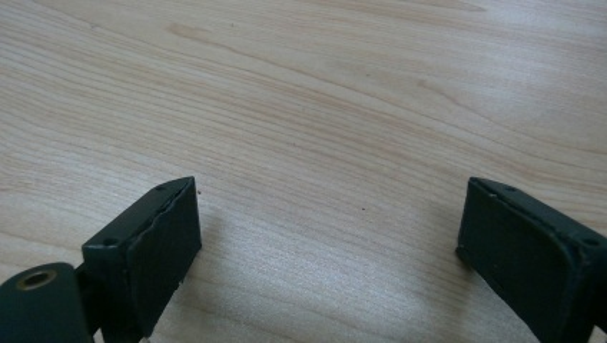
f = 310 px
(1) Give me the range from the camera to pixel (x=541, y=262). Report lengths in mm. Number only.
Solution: 61
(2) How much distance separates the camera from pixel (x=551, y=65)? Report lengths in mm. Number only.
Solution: 133
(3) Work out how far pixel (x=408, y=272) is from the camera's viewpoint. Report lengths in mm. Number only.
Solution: 95
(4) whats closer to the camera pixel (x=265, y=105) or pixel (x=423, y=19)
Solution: pixel (x=265, y=105)
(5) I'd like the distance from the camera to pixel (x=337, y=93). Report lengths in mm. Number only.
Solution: 126
